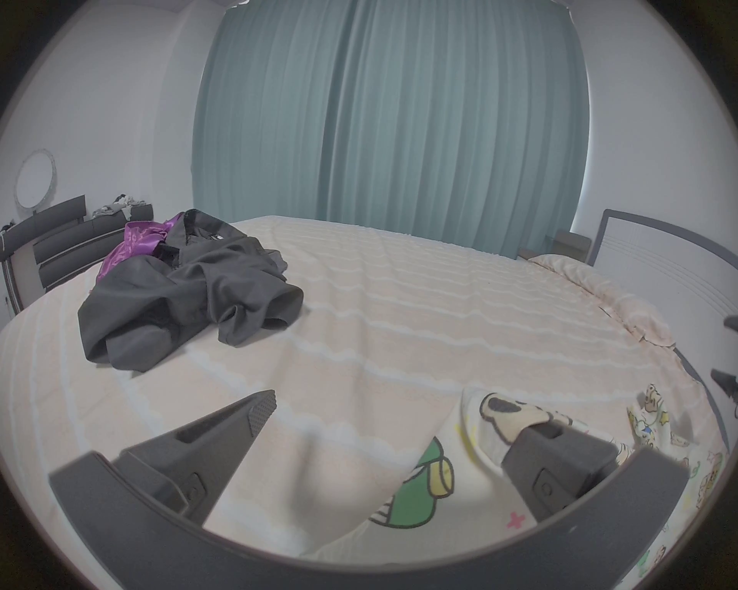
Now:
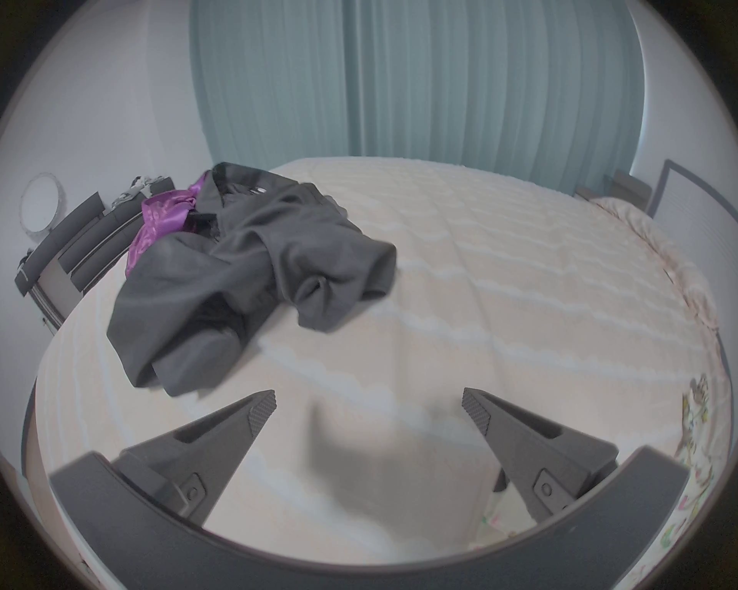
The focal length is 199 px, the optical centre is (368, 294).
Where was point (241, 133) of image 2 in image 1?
[224, 181]
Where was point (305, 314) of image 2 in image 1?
[223, 331]
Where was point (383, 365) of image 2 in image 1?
[268, 371]
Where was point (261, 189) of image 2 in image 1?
[219, 236]
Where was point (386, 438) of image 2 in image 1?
hidden
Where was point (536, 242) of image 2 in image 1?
[447, 293]
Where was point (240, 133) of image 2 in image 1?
[223, 180]
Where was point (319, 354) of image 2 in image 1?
[225, 360]
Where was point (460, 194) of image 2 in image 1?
[391, 257]
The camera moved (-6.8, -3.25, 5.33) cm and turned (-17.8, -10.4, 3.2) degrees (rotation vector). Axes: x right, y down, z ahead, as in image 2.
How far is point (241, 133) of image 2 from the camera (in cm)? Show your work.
Same point in image 1: (224, 181)
Lens distortion: too large to triangulate
Depth by eye: about 119.2 cm
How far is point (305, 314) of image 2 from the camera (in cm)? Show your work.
Same point in image 1: (223, 331)
Lens distortion: too large to triangulate
Depth by eye: about 16.6 cm
